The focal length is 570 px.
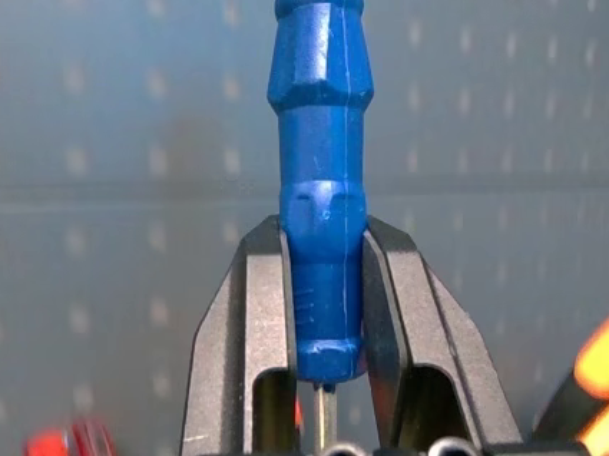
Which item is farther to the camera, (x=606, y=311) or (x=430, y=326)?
(x=606, y=311)

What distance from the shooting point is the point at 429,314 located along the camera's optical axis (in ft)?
0.437

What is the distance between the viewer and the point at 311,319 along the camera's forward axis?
16.3 centimetres

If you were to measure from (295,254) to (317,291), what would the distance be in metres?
0.012

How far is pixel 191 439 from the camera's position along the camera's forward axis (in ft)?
0.346

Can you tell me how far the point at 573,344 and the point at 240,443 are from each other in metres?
0.224

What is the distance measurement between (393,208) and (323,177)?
68 millimetres

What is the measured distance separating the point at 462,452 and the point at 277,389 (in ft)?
0.135

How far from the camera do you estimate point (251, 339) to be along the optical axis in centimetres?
12.2

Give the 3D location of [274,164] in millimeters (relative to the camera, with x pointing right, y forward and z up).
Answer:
(-11, 206, 23)

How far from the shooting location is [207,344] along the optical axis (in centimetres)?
12.6

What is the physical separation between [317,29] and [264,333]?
0.094m

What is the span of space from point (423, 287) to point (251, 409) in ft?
0.180

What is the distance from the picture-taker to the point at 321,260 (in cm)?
16.4

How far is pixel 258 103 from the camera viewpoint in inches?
7.91

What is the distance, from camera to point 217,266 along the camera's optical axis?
20.1 centimetres

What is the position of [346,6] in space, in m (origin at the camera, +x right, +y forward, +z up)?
(0.013, 0.171, 0.067)

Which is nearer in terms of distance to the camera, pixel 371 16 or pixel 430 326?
pixel 430 326

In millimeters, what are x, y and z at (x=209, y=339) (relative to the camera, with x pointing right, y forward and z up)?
(-21, 127, -25)

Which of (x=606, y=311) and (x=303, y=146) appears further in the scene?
(x=606, y=311)

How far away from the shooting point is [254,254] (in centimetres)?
15.0
